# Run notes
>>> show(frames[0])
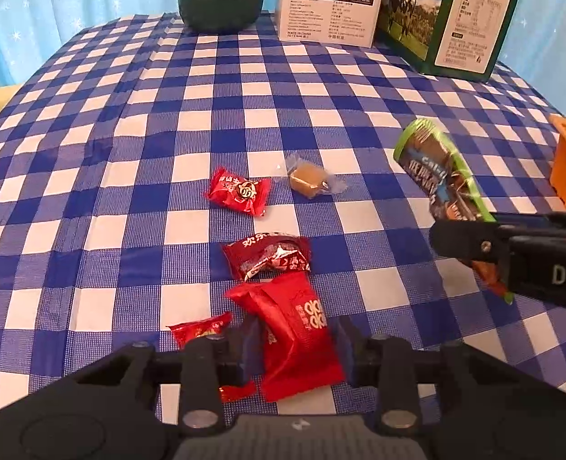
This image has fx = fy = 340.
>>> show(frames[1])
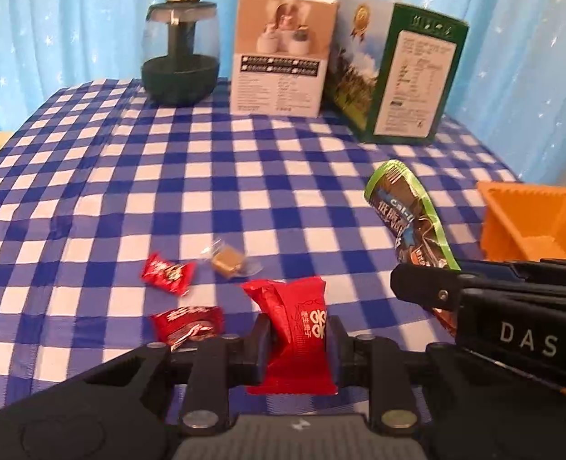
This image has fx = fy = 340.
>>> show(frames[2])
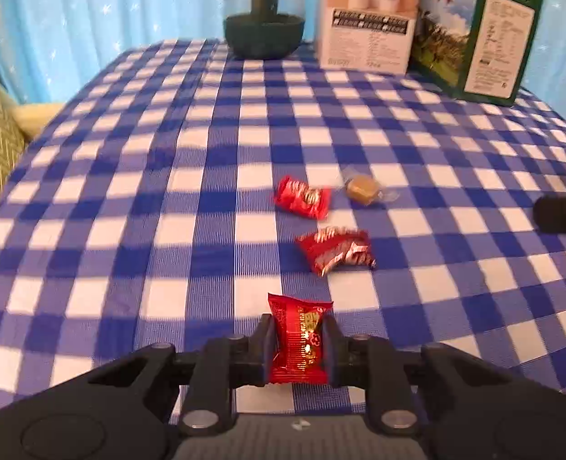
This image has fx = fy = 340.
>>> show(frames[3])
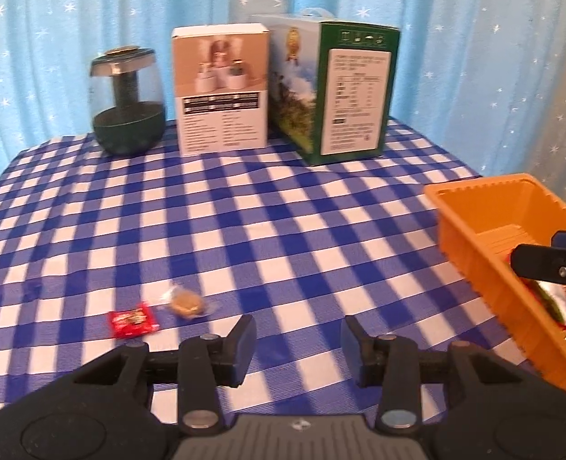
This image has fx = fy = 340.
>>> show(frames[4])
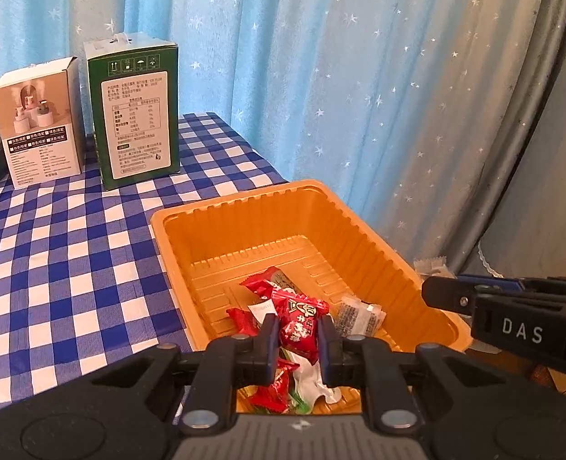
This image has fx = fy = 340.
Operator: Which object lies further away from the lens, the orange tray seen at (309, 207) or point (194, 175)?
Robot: point (194, 175)
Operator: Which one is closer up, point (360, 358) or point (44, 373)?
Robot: point (360, 358)
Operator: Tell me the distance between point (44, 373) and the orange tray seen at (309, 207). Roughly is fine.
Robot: about 0.36 m
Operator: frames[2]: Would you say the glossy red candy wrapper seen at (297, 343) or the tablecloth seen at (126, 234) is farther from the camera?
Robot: the tablecloth
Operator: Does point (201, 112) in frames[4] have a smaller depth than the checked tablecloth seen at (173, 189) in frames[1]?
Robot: nope
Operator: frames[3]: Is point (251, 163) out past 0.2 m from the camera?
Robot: yep
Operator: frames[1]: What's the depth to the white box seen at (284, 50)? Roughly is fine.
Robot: about 0.42 m
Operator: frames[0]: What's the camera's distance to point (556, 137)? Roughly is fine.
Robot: about 0.33 m
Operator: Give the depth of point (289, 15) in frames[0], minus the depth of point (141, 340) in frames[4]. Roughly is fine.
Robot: 0.09 m
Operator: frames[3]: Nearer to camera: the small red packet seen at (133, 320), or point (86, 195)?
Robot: the small red packet seen at (133, 320)
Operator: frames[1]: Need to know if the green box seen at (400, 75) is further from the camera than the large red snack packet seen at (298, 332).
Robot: yep
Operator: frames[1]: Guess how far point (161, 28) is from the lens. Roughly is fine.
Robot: about 0.41 m
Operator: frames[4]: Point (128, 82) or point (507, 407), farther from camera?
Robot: point (128, 82)
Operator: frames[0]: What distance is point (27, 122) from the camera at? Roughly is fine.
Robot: about 0.27 m
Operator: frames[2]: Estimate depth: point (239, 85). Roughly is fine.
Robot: about 0.39 m
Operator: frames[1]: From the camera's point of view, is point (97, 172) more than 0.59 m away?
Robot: nope
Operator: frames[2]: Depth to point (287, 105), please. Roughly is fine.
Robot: about 0.35 m
